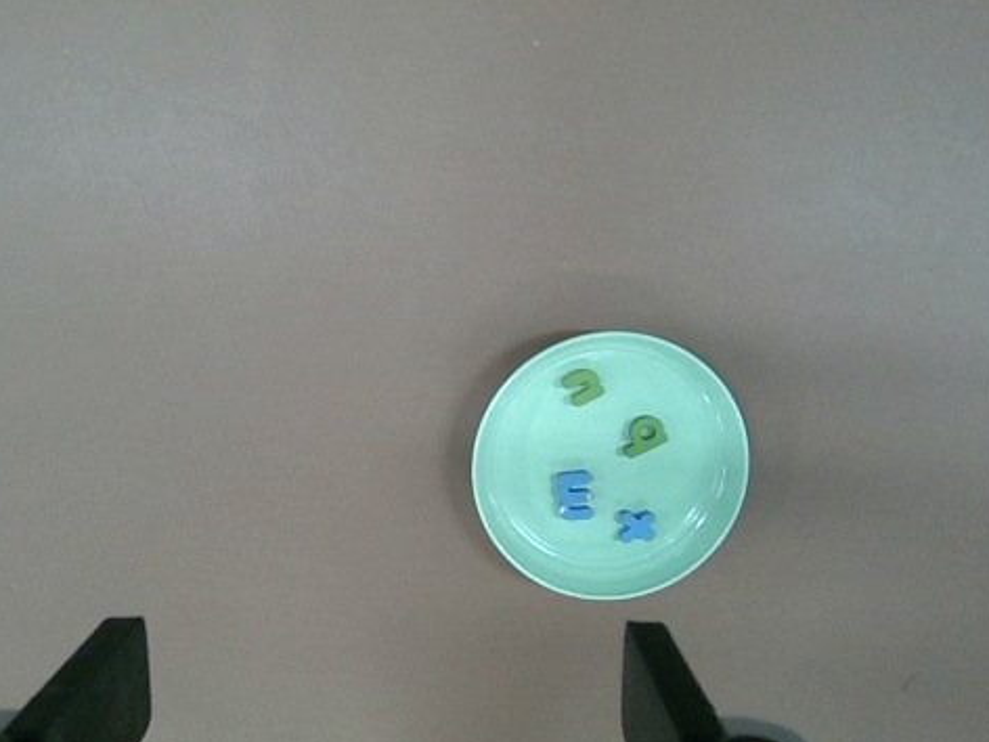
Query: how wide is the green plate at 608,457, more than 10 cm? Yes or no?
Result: Yes.
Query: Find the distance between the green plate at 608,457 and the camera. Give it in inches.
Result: 23.8
